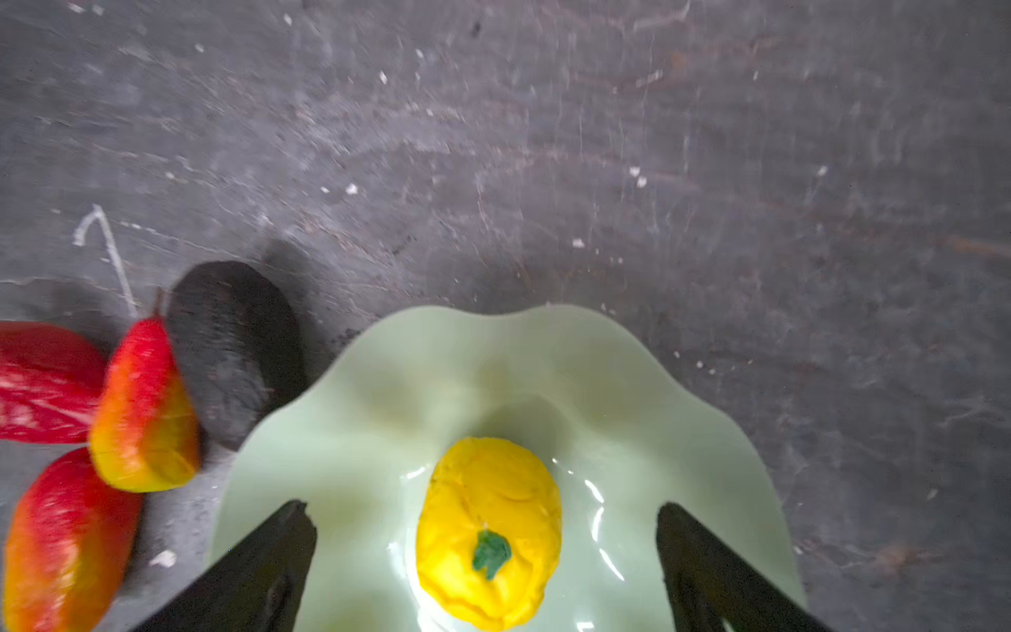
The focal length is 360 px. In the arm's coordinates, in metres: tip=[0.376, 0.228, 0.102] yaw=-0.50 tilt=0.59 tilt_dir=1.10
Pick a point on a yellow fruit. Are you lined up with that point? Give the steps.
Yellow fruit: pixel (489, 525)
Where the gripper would land: (488, 477)
Offset right in the picture ≈ 0.000 m
Offset up in the picture ≈ -0.013 m
Picture right, in the arm's axes = (cos(yaw), sin(yaw)) = (cos(-0.50), sin(-0.50)) = (0.878, -0.479)
Picture up, in the arm's axes = (-sin(yaw), cos(yaw)) = (0.479, 0.878)
Move = offset right × picture right + offset up × picture up = 0.000 × (0.878, -0.479) + (-0.013) × (0.479, 0.878) = (-0.006, -0.011) m
New position = tip + move = (0.376, 0.228) + (-0.006, -0.011) = (0.370, 0.217) m
Distance to move = √((-0.006)² + (-0.011)²) = 0.013 m
Lined up (within 0.02 m)? 0.013 < 0.02, so yes
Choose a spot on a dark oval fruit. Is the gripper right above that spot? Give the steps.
Dark oval fruit: pixel (229, 319)
Where the gripper would land: (488, 477)
Offset right in the picture ≈ -0.122 m
Offset up in the picture ≈ 0.056 m
Picture right, in the arm's axes = (cos(yaw), sin(yaw)) = (cos(-0.50), sin(-0.50)) = (0.878, -0.479)
Picture up, in the arm's axes = (-sin(yaw), cos(yaw)) = (0.479, 0.878)
Move = offset right × picture right + offset up × picture up = -0.122 × (0.878, -0.479) + 0.056 × (0.479, 0.878) = (-0.080, 0.108) m
New position = tip + move = (0.376, 0.228) + (-0.080, 0.108) = (0.296, 0.336) m
Distance to move = √((-0.080)² + 0.108²) = 0.134 m
Lined up (within 0.02 m)? 0.134 ≥ 0.02, so no
